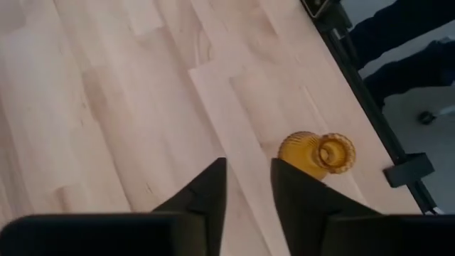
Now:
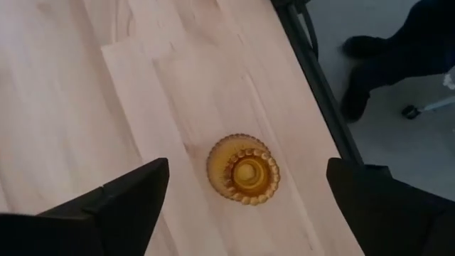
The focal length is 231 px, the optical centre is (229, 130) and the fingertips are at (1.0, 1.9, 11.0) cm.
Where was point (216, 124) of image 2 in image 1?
[283, 125]
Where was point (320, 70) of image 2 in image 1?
[362, 81]
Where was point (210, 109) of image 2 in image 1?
[277, 114]
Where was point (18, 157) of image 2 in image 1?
[130, 157]
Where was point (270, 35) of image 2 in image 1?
[318, 54]
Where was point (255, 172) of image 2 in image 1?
[329, 155]
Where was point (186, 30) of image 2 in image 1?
[253, 55]
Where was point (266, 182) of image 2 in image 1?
[343, 160]
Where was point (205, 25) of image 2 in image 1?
[267, 50]
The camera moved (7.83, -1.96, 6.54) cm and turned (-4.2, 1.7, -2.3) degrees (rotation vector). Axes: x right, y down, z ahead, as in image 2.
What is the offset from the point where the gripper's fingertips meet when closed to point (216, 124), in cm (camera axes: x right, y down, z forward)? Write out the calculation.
In image 1: (283, 125)
Lens distortion: small
With the camera's turn undone = (283, 125) rotated by (4.2, -1.7, 2.3) degrees = (277, 110)
Parallax in x = 277 − 216 = 61 px
Pixels from centre = 277 − 229 = 48 px
Depth = (focal length × move right − pixels from centre × move ahead) / parallax = (231 × 7.83 − 48 × 6.54) / 61 = (1808.73 − 313.92) / 61 = 1494.81 / 61 = 24.5 cm
Right of the camera = (x − centre x) × depth / focal length = (216 − 229) × 24.5 / 231 = -1.4 cm
Down from the camera = (y − centre y) × depth / focal length = (124 − 130) × 24.5 / 231 = -0.6 cm
Offset = (right, down, depth) − fingertips = (-1.4, -0.6, 24.5) − (1.0, 1.9, 11.0) = (-2.4, -2.5, 13.5) cm
Between the fingers? no
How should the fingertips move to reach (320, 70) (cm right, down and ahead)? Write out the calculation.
In image 1: (362, 81)
Lens distortion: small
With the camera's turn undone = (362, 81) rotated by (4.2, -1.7, 2.3) degrees = (357, 69)
Parallax in x = 357 − 320 = 37 px
Pixels from centre = 357 − 229 = 128 px
Depth = (focal length × move right − pixels from centre × move ahead) / parallax = (231 × 7.83 − 128 × 6.54) / 37 = (1808.73 − 837.12) / 37 = 971.61 / 37 = 26.3 cm
Right of the camera ≈ 10.5 cm
Down from the camera ≈ -6.9 cm
Offset = (right, down, depth) − fingertips = (10.5, -6.9, 26.3) − (1.0, 1.9, 11.0) = (9.5, -8.8, 15.3) cm
Between the fingers? no
